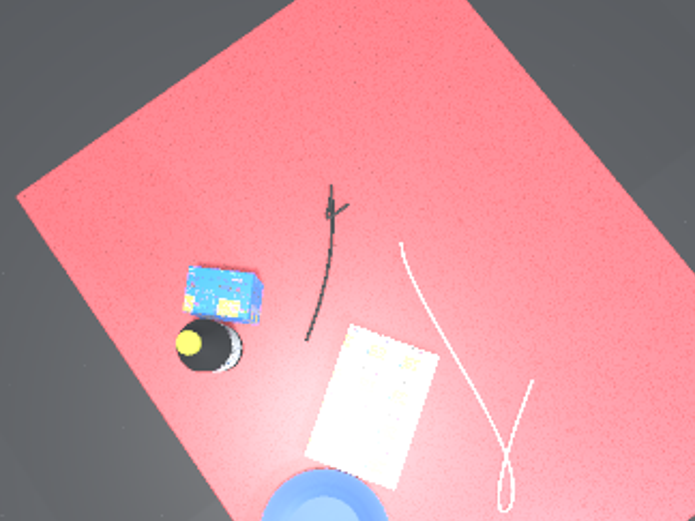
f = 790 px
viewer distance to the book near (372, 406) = 1.28m.
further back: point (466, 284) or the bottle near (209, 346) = Point (466, 284).
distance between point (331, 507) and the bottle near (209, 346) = 0.38m.
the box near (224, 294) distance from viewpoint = 1.15m.
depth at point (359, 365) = 1.29m.
